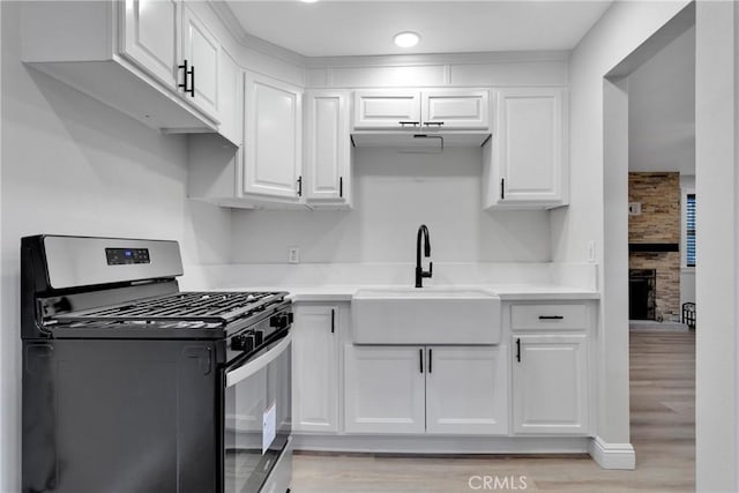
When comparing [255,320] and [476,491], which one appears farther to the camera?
[476,491]

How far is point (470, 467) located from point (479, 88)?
87.7 inches

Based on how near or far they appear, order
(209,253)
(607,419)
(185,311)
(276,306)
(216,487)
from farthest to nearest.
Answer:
(209,253) > (607,419) > (276,306) > (185,311) > (216,487)

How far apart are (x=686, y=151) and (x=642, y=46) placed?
4.92 metres

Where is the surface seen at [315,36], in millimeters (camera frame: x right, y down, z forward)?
(-314, -1228, 2414)

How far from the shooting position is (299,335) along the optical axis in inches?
90.9

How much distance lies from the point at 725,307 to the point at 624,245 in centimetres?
96

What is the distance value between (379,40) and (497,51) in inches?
29.7

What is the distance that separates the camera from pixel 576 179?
2.50 m

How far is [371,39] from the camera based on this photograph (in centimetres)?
246

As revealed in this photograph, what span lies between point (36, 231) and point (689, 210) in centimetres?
902

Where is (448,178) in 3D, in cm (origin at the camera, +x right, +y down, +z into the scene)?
(57, -49, 296)

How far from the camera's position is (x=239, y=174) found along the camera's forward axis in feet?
7.71

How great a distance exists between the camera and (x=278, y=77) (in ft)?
8.34

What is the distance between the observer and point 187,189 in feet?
7.72

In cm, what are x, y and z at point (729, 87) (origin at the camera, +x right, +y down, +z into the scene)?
(110, -49, 127)

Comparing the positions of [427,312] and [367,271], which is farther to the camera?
[367,271]

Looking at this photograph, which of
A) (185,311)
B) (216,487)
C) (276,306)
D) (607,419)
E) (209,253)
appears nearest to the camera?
(216,487)

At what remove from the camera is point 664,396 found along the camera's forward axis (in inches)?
129

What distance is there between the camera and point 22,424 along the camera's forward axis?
1.18 metres

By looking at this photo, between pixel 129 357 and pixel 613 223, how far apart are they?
2246mm

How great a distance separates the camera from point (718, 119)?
4.31 feet

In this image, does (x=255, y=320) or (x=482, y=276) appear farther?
(x=482, y=276)
